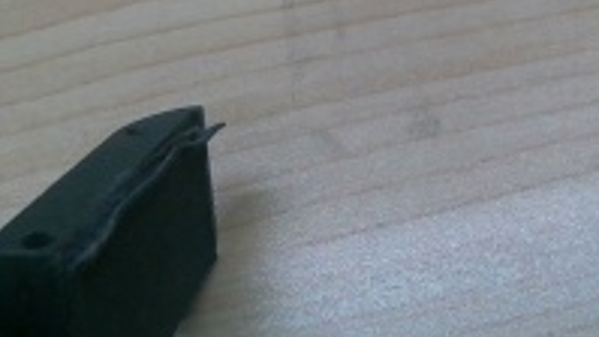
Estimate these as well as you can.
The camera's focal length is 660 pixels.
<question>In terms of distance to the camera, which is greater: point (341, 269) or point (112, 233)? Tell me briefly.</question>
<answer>It's point (341, 269).</answer>
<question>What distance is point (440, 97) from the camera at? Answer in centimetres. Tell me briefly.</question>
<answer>12.0 cm from the camera.</answer>
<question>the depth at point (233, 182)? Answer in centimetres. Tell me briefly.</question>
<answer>About 12.1 cm from the camera.</answer>
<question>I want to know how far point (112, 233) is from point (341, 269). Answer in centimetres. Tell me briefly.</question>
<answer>Somewhere around 5.0 cm.</answer>
